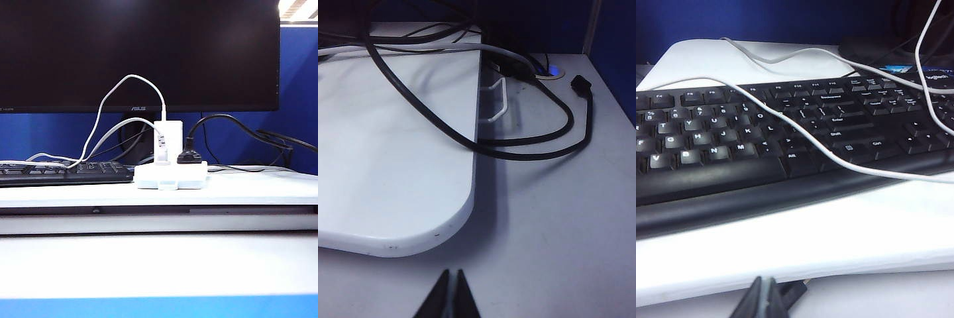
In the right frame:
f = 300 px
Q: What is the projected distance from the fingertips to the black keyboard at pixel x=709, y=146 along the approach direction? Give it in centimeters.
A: Approx. 12.9 cm.
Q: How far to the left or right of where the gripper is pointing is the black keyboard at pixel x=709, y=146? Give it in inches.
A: Around 2.1 in to the left.
